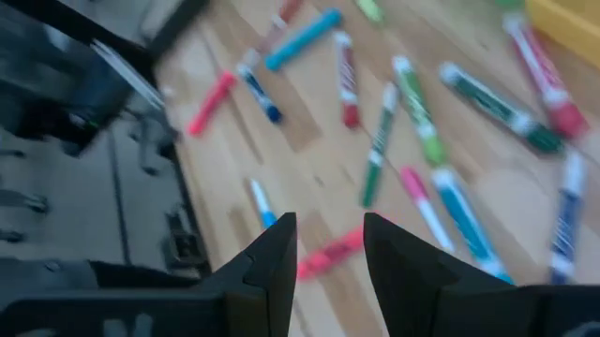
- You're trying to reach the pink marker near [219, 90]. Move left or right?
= left
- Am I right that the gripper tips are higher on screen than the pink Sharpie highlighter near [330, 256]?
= yes
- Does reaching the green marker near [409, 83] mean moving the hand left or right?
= right
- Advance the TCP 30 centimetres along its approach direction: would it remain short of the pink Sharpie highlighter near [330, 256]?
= no
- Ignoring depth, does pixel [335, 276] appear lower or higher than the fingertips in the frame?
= lower
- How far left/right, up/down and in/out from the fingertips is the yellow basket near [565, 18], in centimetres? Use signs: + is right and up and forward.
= (+17.4, +8.1, +14.1)
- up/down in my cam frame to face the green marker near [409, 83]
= up
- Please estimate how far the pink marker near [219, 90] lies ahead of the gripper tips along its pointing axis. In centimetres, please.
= 39.5
